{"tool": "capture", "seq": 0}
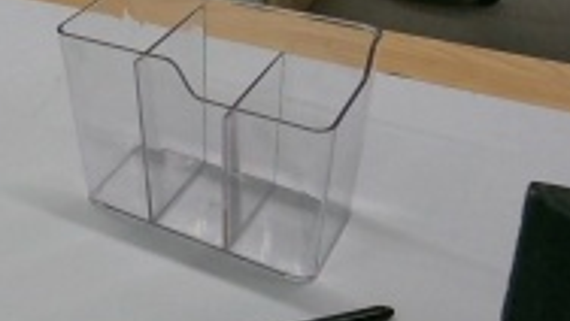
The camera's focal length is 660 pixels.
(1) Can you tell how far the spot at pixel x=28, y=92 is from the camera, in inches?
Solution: 16.5 inches
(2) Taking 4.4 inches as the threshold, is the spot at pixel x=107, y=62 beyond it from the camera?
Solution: Yep
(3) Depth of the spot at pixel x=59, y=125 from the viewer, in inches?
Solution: 15.4 inches
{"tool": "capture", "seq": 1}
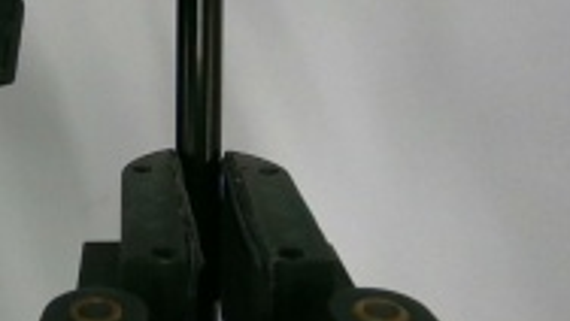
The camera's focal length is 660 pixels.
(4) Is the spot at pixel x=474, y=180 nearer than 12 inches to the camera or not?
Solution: Yep
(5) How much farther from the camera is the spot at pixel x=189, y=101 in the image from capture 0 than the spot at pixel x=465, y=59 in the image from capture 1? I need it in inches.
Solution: 2.9 inches
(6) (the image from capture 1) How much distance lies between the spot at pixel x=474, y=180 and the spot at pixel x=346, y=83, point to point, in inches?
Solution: 1.7 inches
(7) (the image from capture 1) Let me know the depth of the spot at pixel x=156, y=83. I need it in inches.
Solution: 7.8 inches
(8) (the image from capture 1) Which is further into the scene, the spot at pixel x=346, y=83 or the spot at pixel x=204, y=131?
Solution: The spot at pixel x=346, y=83
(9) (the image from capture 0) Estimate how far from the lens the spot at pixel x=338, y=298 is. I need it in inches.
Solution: 11.8 inches
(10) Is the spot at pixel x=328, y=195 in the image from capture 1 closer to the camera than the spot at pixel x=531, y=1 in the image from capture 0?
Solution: Yep
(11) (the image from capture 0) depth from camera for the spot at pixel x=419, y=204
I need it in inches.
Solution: 13.9 inches
